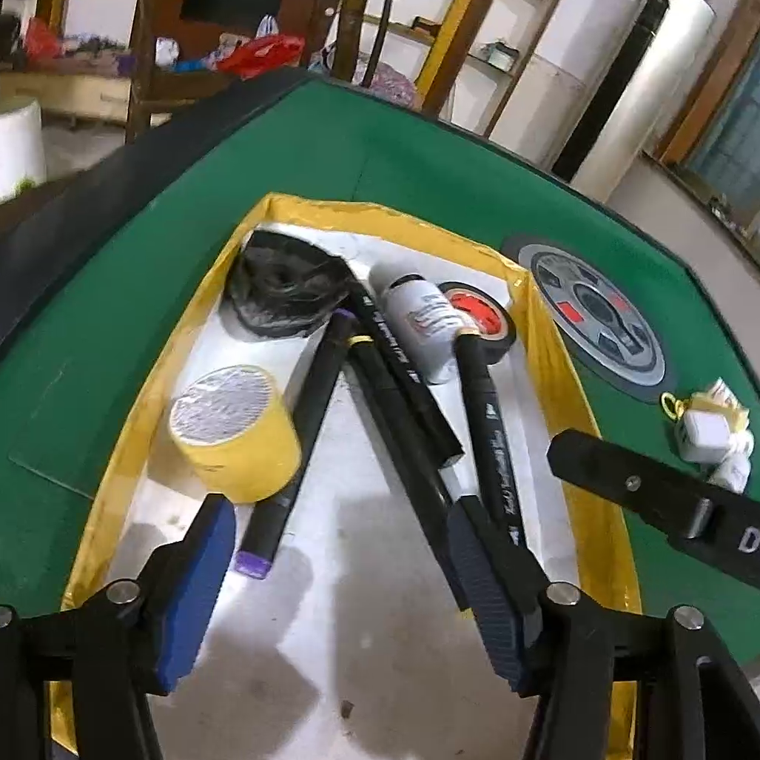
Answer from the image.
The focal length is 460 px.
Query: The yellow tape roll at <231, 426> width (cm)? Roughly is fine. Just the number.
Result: 3
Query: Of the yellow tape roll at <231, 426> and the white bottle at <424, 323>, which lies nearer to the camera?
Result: yellow tape roll
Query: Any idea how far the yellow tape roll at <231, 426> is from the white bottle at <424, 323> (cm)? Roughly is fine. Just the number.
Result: 13
